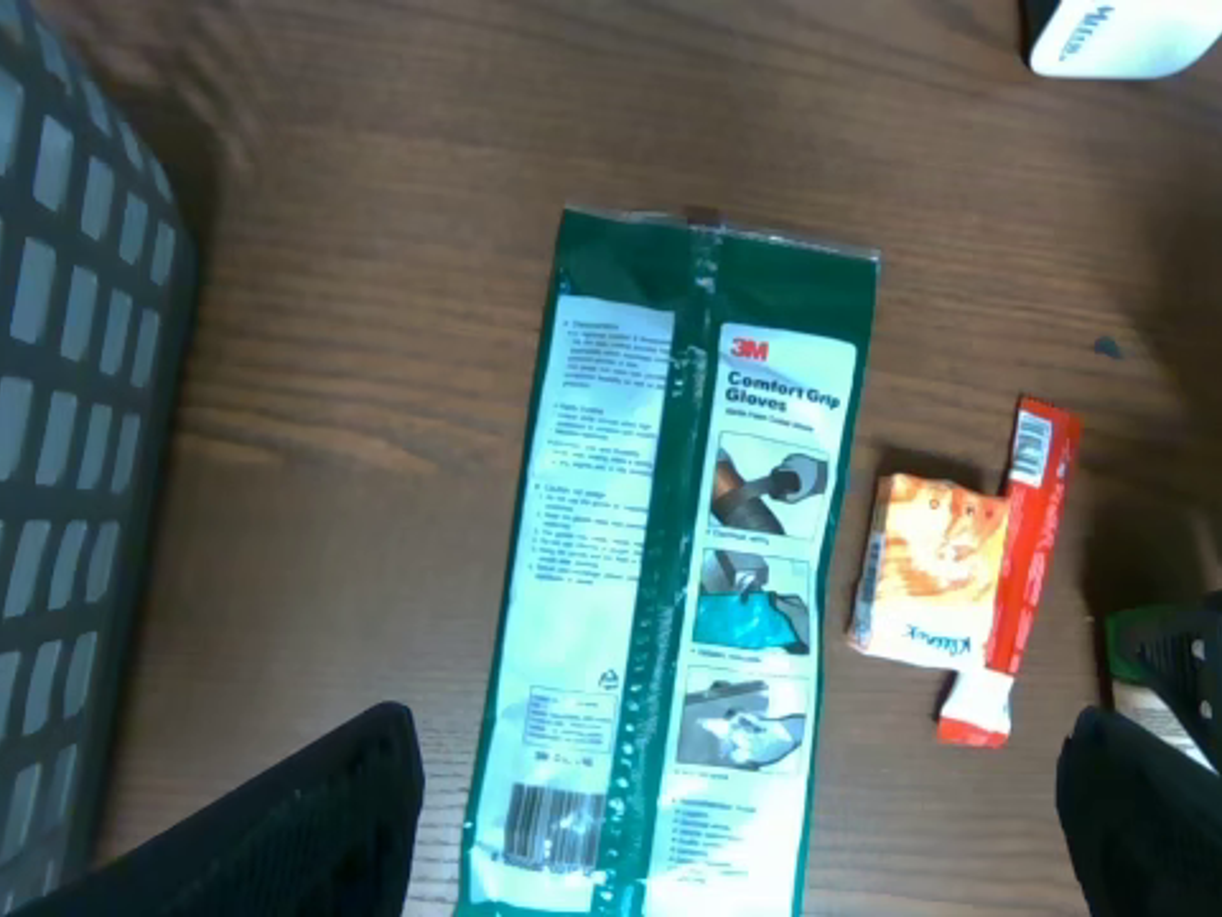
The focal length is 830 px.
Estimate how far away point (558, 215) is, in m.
0.356
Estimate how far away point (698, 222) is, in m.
0.366
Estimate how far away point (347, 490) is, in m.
0.331
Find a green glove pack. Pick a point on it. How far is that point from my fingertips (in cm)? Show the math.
Where the fingertips would meet: pixel (725, 752), depth ≈ 9.5 cm
Green glove pack: pixel (640, 801), depth ≈ 32.1 cm
Forward = object depth - fingertip depth = 32.1 - 9.5 = 22.6 cm
Right of the fingertips ≈ -3.6 cm
Down from the fingertips ≈ 9.9 cm
Straight-line distance = sqrt(forward^2 + right^2 + down^2) = sqrt(22.6^2 + (-3.6)^2 + 9.9^2) = 24.9 cm
